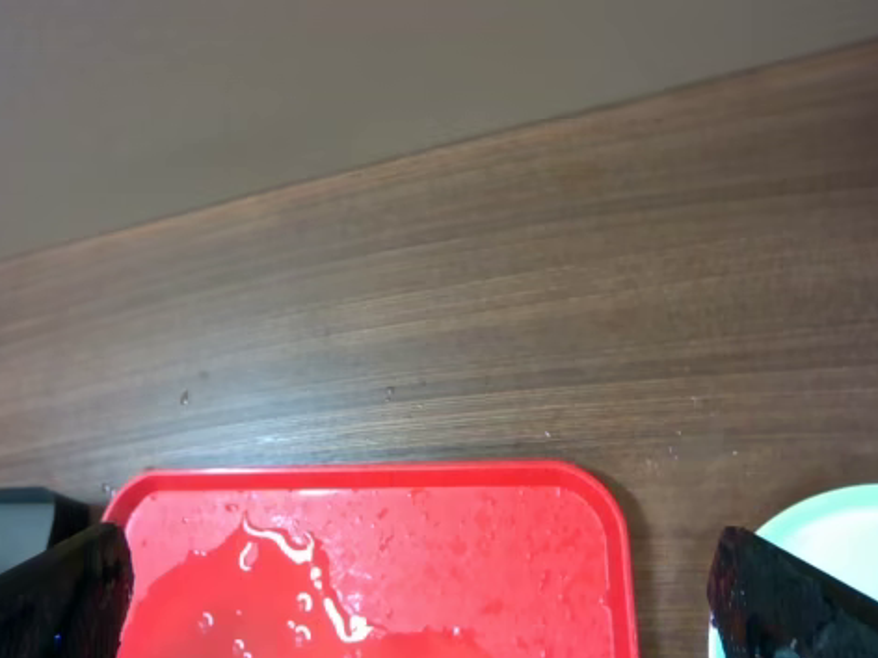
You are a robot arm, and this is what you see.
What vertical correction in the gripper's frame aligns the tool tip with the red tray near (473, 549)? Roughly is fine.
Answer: Down 22 cm
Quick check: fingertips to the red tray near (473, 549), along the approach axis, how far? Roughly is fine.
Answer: Around 23 cm
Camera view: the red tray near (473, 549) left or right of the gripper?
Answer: Right
